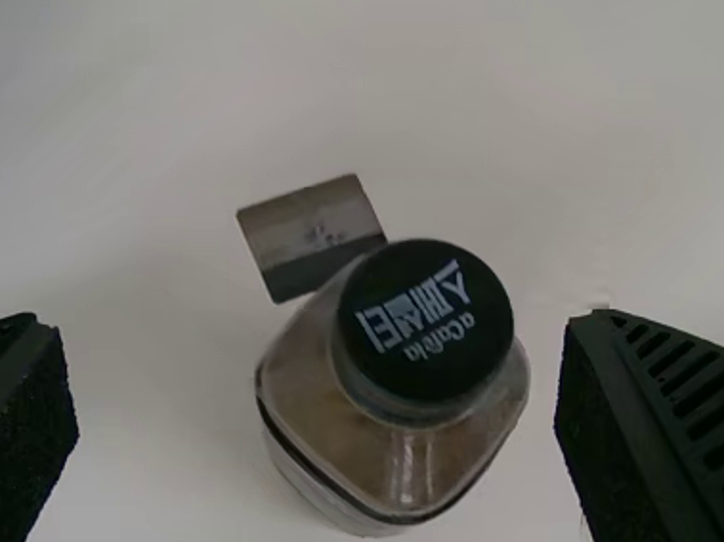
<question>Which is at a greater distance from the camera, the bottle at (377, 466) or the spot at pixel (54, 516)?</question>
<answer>The spot at pixel (54, 516)</answer>
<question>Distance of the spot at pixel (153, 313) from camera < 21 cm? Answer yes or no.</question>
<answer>No</answer>
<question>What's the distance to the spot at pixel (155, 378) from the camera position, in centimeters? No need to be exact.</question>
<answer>Approx. 32 cm</answer>
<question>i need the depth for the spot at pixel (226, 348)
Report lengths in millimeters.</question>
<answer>Approx. 325 mm</answer>
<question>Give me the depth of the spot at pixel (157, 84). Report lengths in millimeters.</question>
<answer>Approx. 374 mm</answer>
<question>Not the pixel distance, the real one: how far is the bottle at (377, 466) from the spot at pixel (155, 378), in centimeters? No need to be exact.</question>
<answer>Approx. 17 cm</answer>
